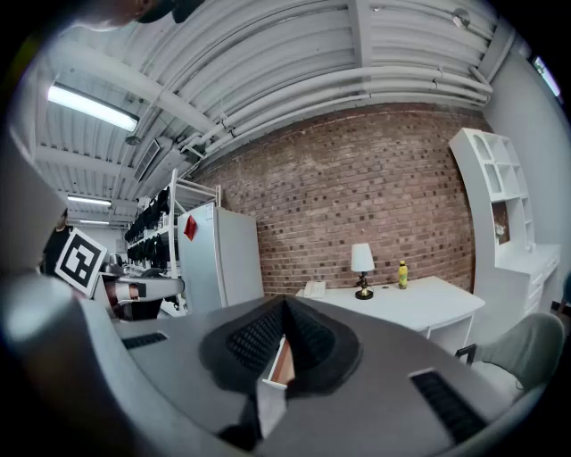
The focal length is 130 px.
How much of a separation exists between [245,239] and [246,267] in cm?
24.0

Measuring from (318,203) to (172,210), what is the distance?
133.8 centimetres

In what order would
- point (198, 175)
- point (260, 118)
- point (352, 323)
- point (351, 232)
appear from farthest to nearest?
point (198, 175), point (260, 118), point (351, 232), point (352, 323)

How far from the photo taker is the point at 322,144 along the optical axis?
121.9 centimetres

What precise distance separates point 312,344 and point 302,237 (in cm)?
117.5

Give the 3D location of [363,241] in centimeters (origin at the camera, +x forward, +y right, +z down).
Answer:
(104.9, 64.3, 10.3)

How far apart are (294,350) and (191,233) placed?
108.3cm

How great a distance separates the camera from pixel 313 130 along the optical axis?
1263 millimetres

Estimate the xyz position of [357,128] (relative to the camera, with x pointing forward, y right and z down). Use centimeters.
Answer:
(109.9, 71.4, -102.7)

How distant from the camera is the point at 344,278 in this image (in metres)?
1.081

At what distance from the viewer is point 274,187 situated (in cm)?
137.1

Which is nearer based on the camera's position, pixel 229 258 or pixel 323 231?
pixel 229 258

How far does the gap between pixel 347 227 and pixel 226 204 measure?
141.5 cm

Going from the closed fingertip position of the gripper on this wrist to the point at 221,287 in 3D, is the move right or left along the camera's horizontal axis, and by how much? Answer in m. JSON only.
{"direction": "left", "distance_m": 0.432}

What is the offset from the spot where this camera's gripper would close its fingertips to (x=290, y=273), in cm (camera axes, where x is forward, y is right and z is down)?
(115.0, 3.4, 37.4)

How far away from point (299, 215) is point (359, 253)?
634mm

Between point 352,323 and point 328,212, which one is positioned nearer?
point 352,323

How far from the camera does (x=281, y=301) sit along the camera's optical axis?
100 mm

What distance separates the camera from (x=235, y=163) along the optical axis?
5.262ft

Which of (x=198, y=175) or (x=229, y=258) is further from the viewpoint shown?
(x=198, y=175)

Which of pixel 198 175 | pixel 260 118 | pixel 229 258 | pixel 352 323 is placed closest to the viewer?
pixel 352 323

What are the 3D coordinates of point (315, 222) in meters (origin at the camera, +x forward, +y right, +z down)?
(1.202, 0.252, -0.059)

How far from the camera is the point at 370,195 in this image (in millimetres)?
1045

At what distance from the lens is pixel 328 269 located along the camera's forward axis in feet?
3.726

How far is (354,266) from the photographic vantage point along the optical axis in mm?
840

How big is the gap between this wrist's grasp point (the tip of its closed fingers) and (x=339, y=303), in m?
0.929

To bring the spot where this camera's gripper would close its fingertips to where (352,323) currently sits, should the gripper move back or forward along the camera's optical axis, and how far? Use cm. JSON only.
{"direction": "back", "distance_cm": 4.4}
